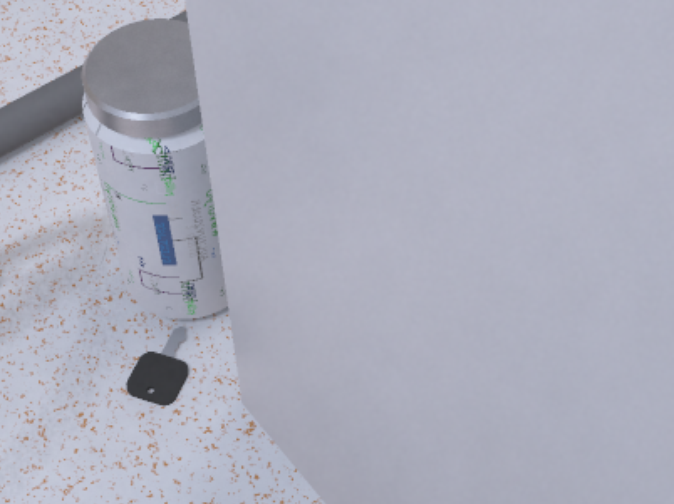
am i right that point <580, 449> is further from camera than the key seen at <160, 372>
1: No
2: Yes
1
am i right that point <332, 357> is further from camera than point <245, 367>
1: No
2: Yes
1
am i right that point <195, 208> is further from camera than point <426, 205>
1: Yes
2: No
1
